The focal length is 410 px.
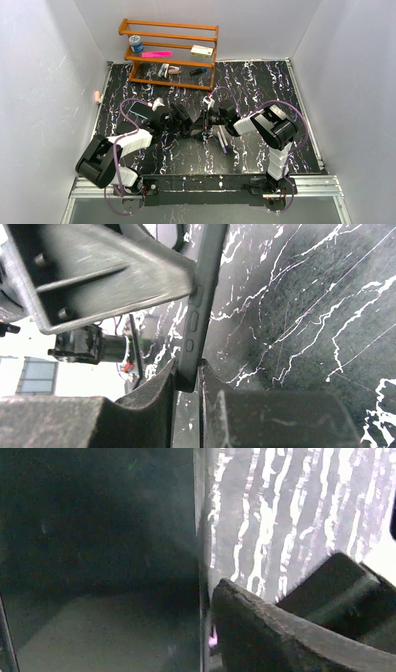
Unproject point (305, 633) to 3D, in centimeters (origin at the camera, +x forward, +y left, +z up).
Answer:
(10.2, -2.4, -1.6)

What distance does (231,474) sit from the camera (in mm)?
309

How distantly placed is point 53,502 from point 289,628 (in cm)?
7.1

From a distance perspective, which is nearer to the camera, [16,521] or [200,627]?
[16,521]

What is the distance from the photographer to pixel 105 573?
0.430 ft

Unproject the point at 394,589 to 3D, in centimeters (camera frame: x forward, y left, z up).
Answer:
(20.4, -8.4, -1.2)

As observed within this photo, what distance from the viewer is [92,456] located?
0.112m

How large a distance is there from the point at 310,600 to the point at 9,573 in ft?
0.454

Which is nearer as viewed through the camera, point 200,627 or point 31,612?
point 31,612

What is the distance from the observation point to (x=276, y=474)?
0.370 metres

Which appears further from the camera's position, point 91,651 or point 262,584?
point 262,584

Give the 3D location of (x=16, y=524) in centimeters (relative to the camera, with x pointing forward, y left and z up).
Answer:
(11.4, 5.3, 1.0)

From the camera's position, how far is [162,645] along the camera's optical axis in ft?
0.501

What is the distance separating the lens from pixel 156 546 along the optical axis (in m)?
0.133

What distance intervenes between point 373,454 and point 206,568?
516 mm

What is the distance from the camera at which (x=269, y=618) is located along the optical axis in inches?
4.28

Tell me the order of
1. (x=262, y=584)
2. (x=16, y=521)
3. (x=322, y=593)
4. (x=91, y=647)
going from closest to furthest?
1. (x=16, y=521)
2. (x=91, y=647)
3. (x=322, y=593)
4. (x=262, y=584)

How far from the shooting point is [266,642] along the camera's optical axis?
0.107 m

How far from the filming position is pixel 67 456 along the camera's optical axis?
0.360 feet

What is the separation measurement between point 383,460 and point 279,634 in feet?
2.006

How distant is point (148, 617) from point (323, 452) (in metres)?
0.358

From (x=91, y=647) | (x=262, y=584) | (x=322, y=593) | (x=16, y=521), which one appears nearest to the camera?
(x=16, y=521)

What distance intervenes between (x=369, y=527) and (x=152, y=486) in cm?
57.9
